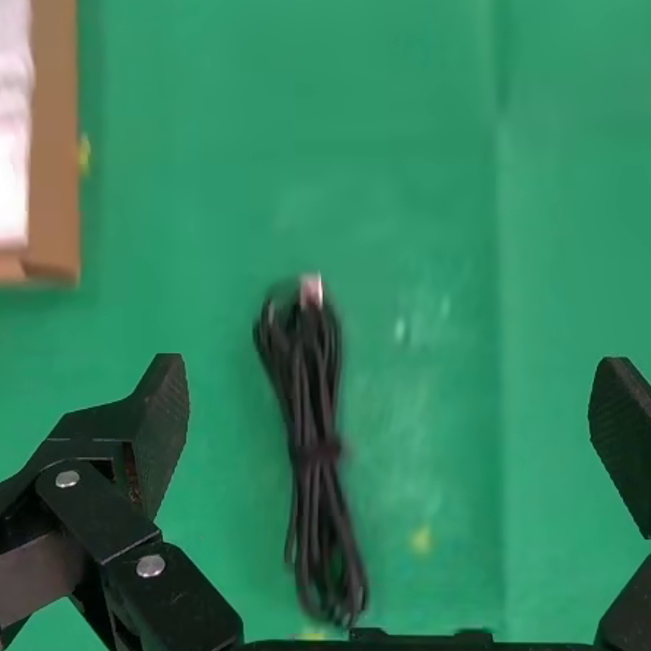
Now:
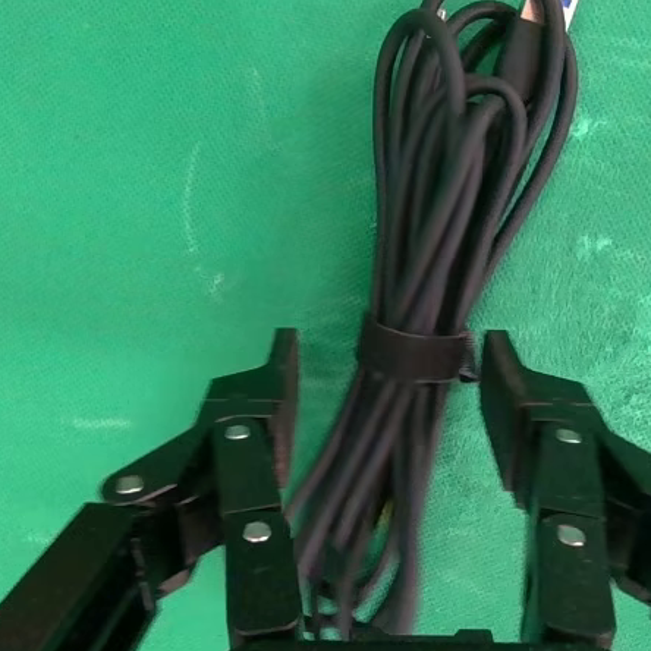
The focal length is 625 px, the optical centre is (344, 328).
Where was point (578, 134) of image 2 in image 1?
[400, 301]
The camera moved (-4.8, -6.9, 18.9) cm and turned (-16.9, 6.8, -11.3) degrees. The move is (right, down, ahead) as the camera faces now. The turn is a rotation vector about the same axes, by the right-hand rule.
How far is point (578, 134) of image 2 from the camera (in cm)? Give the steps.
In image 1: (400, 301)
Lens distortion: small
Without the rotation = (400, 301) rotated by (16.9, -6.8, 11.3) degrees = (350, 115)
Parallax in x = 350 - 578 = -228 px
Pixels from centre = 350 - 344 = 6 px
Depth = (focal length × move right - pixels from centre × move ahead) / parallax = (625 × (-4.8) - 6 × 18.9) / (-228) = (-3000 - 113.4) / (-228) = -3113.4 / (-228) = 13.7 cm
